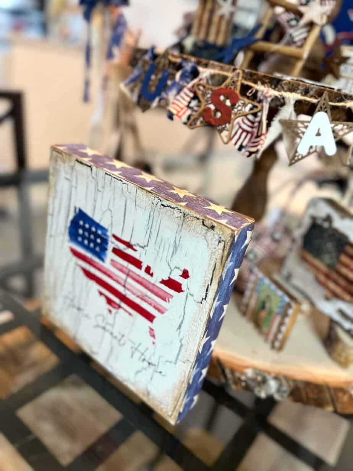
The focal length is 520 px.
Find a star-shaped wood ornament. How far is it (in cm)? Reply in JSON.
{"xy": [221, 106], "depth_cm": 51.4}
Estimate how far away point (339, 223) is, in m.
0.638
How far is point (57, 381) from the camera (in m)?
0.613
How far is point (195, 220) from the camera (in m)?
0.451
